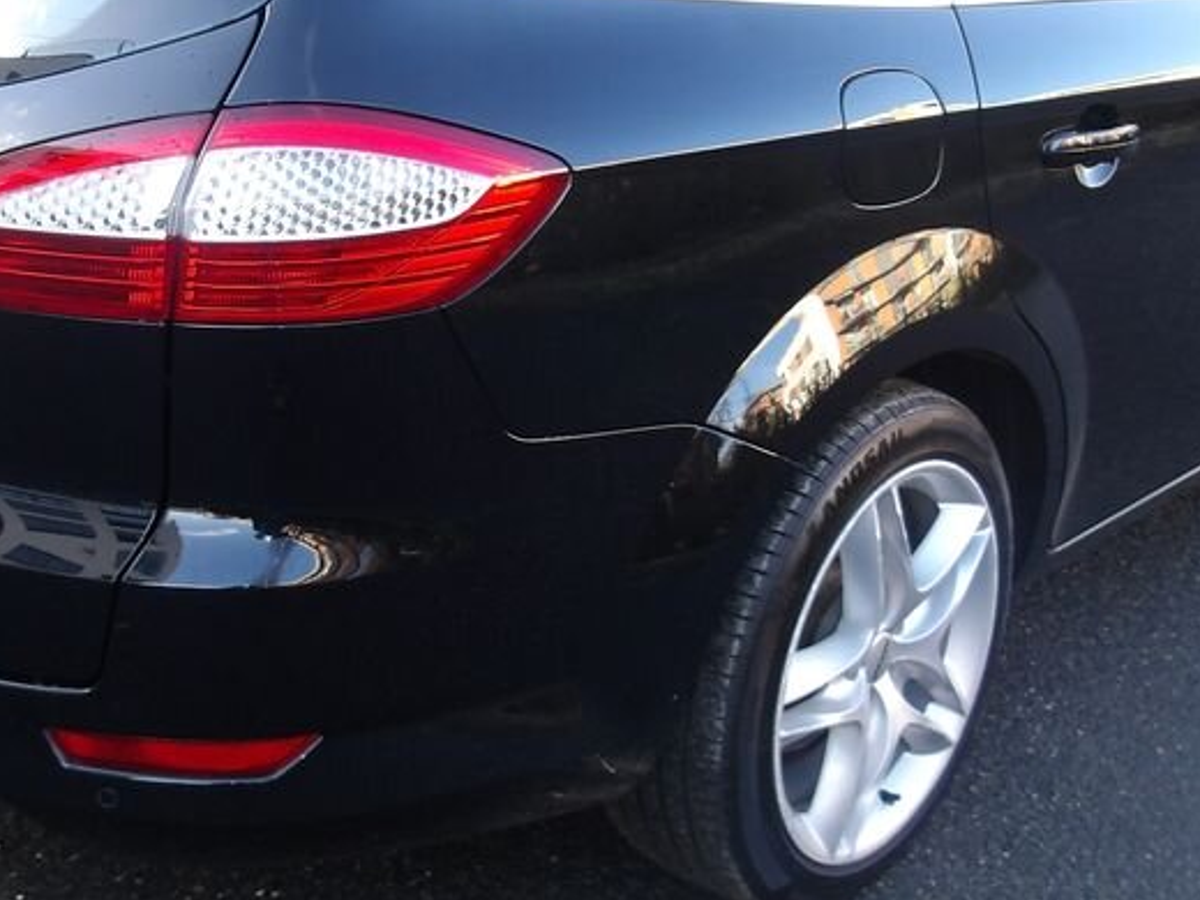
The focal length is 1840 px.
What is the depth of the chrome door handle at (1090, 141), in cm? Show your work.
Edges: (1041, 150), (1138, 140)
Actual size ≈ 12.0 cm
Apparent size = √((1138 − 1041)² + (150 − 140)²) = 98 px
Depth = focal length × actual size / apparent size = 1840 × 12.0 / 98 = 225.3 cm
